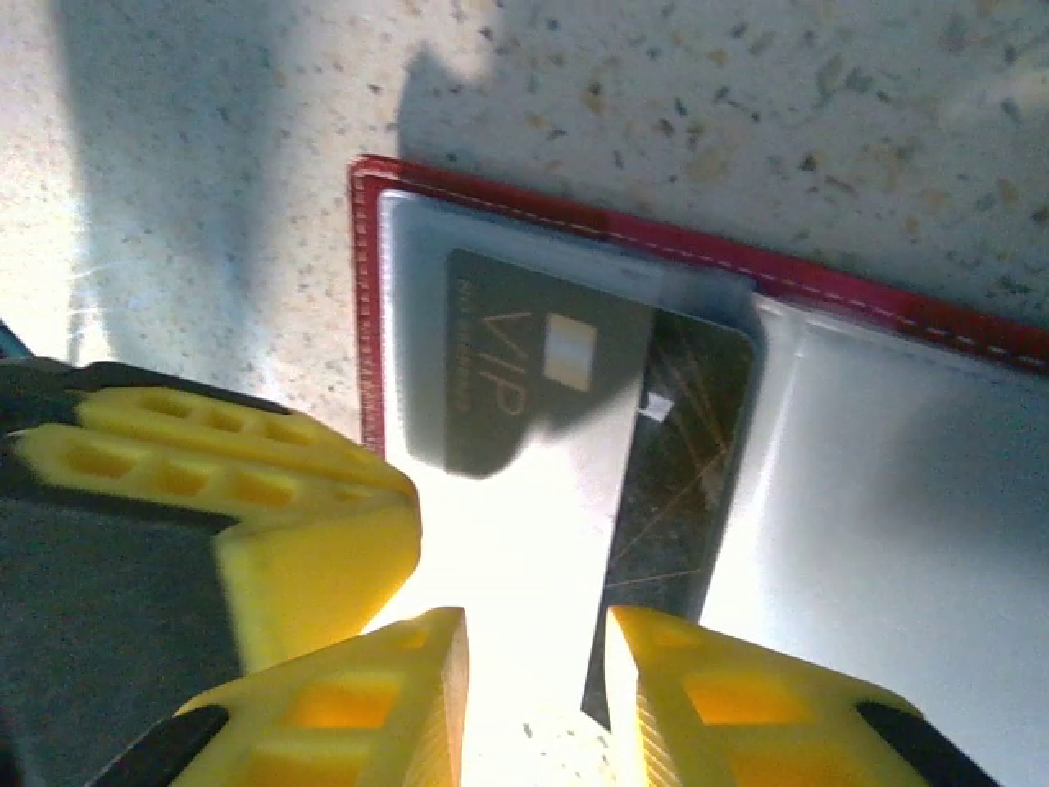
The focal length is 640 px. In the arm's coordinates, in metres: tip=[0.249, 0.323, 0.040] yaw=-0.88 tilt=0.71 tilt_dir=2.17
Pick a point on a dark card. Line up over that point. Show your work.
Dark card: pixel (681, 443)
Going straight down, the gripper lands at: (617, 568)
Gap right in the image ≈ 0.009 m
Gap up in the image ≈ 0.027 m
Image right, in the arm's axes = (cos(yaw), sin(yaw)) = (cos(-0.88), sin(-0.88)) = (0.637, -0.771)
Image up, in the arm's axes = (-sin(yaw), cos(yaw)) = (0.771, 0.637)
Move = gap right * image right + gap up * image up = 0.009 * (0.637, -0.771) + 0.027 * (0.771, 0.637) = (0.027, 0.010) m
New position = tip + move = (0.249, 0.323) + (0.027, 0.010) = (0.276, 0.333) m
Distance to move = sqrt(0.027^2 + 0.010^2) = 0.029 m
Already lined up (within 0.02 m)? 0.029 >= 0.02, so no
